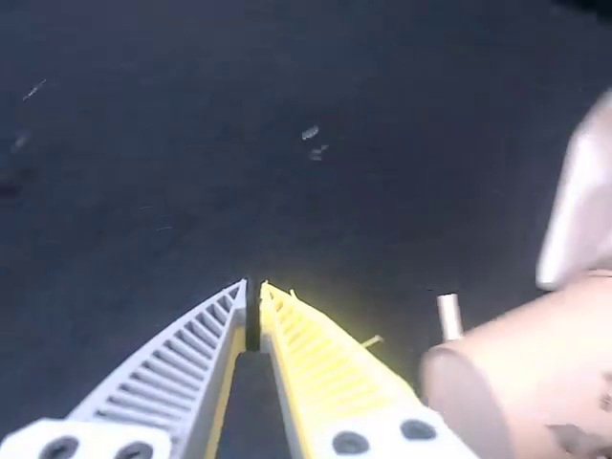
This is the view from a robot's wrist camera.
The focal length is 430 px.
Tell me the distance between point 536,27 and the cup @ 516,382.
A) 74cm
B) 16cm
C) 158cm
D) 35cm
D)
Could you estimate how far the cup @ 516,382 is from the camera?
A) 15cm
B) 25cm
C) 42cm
A)
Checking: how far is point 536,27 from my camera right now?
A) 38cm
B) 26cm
A)
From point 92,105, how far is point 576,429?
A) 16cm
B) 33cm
B)
